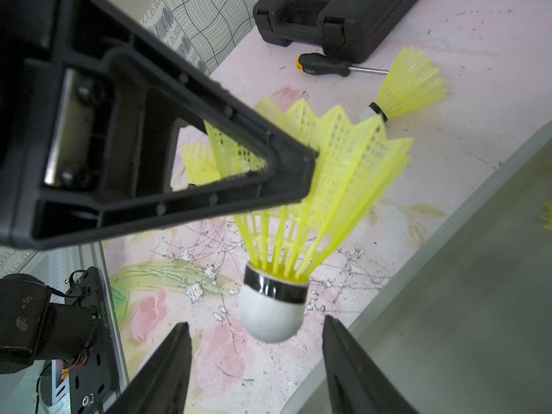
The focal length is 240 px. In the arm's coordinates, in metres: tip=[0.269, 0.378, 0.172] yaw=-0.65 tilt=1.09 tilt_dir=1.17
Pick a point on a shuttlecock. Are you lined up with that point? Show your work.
Shuttlecock: pixel (277, 276)
Where the gripper would land if lowered vertically: (255, 334)
Error right in the picture ≈ 0.017 m
Error up in the picture ≈ 0.014 m
Picture right, in the arm's axes = (cos(yaw), sin(yaw)) = (cos(-0.65), sin(-0.65)) = (0.796, -0.605)
Picture up, in the arm's axes = (-sin(yaw), cos(yaw)) = (0.605, 0.796)
Move = error right × picture right + error up × picture up = 0.017 × (0.796, -0.605) + 0.014 × (0.605, 0.796) = (0.022, 0.001) m
Target = tip + move = (0.269, 0.378) + (0.022, 0.001) = (0.291, 0.379) m
Length of the move = √(0.022² + 0.001²) = 0.022 m
Lined up (within 0.02 m)? 0.022 ≥ 0.02, so no
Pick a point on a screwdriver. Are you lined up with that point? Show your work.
Screwdriver: pixel (313, 63)
Where the gripper would land if lowered vertically: (255, 334)
Error right in the picture ≈ 0.036 m
Error up in the picture ≈ 0.341 m
Picture right, in the arm's axes = (cos(yaw), sin(yaw)) = (cos(-0.65), sin(-0.65)) = (0.796, -0.605)
Picture up, in the arm's axes = (-sin(yaw), cos(yaw)) = (0.605, 0.796)
Move = error right × picture right + error up × picture up = 0.036 × (0.796, -0.605) + 0.341 × (0.605, 0.796) = (0.235, 0.250) m
Target = tip + move = (0.269, 0.378) + (0.235, 0.250) = (0.504, 0.628) m
Length of the move = √(0.235² + 0.250²) = 0.343 m
Lined up (within 0.02 m)? 0.343 ≥ 0.02, so no
